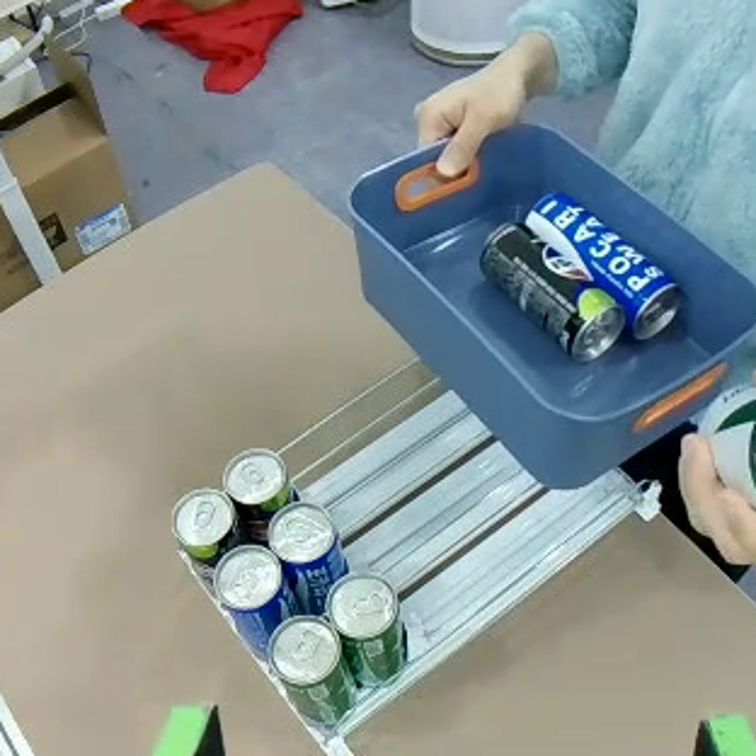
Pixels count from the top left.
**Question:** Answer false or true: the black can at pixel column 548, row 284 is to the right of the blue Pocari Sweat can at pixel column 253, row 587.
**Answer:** true

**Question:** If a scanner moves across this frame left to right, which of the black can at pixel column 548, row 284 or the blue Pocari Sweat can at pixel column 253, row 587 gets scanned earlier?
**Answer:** the blue Pocari Sweat can

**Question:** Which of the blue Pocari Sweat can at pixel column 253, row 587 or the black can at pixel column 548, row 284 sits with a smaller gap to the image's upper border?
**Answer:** the black can

